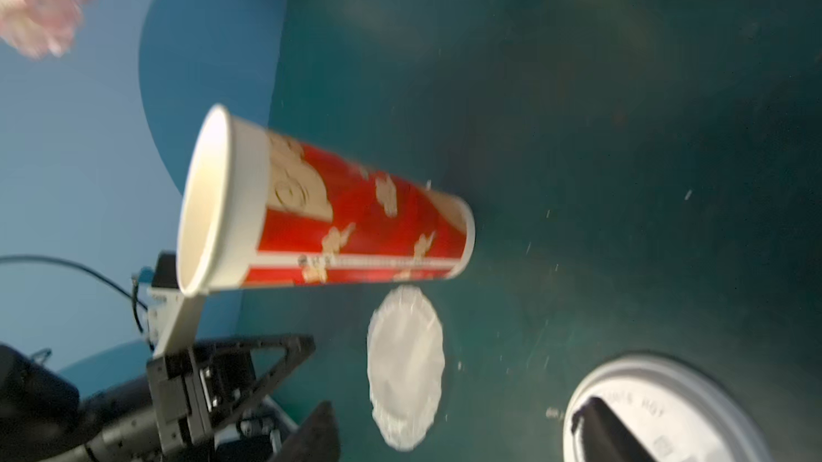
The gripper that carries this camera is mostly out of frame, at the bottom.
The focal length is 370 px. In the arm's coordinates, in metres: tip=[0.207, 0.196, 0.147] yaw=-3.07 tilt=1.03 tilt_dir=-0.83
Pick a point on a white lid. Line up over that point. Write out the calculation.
White lid: pixel (678, 414)
Spot straight below the gripper: (637, 390)
Offset right in the picture ≈ 0.016 m
Offset up in the picture ≈ -0.007 m
Picture right, in the arm's axes = (cos(yaw), sin(yaw)) = (cos(-3.07), sin(-3.07)) = (-0.997, -0.072)
Picture up, in the arm's axes = (-sin(yaw), cos(yaw)) = (0.072, -0.997)
Move = offset right * picture right + offset up * picture up = 0.016 * (-0.997, -0.072) + (-0.007) * (0.072, -0.997) = (-0.016, 0.006) m
New position = tip + move = (0.207, 0.196) + (-0.016, 0.006) = (0.191, 0.202) m
Distance to move = sqrt((-0.016)^2 + 0.006^2) = 0.017 m
Already lined up (within 0.02 m)? 0.017 < 0.02, so yes
